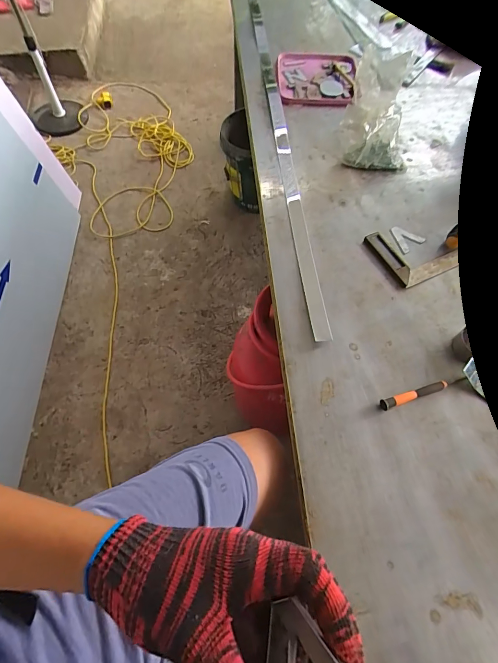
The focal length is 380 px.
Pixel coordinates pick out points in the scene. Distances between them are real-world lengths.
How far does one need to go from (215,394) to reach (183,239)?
738 mm

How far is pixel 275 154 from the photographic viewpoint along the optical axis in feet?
2.42

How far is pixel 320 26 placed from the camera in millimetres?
1156

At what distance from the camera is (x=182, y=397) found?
128.3 cm

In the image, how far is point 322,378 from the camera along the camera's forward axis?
0.52 meters

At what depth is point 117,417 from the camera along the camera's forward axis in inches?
48.89

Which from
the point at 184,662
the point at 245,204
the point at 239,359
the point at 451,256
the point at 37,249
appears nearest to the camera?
the point at 184,662

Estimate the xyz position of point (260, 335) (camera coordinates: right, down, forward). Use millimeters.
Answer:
(23, 7, 764)

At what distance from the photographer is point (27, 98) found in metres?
1.91

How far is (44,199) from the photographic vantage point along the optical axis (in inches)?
55.15

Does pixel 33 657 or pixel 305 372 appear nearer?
pixel 33 657

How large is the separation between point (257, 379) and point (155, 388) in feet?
1.83

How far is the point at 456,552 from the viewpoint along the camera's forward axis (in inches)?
16.61

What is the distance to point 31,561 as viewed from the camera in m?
0.25

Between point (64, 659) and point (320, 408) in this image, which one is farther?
point (320, 408)

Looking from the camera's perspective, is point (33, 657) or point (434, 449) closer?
point (33, 657)

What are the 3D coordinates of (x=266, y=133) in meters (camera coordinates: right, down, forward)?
(0.037, -0.415, 0.785)

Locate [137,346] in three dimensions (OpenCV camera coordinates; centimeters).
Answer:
(-40.4, 5.3, 136.0)

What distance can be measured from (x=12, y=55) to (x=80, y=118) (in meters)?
0.56

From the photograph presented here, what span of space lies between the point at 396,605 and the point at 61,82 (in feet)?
8.39

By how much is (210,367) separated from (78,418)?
0.47 metres

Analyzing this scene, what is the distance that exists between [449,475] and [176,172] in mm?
1892

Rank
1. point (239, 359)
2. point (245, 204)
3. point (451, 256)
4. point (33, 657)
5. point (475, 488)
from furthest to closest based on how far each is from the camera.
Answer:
point (245, 204) → point (239, 359) → point (451, 256) → point (475, 488) → point (33, 657)
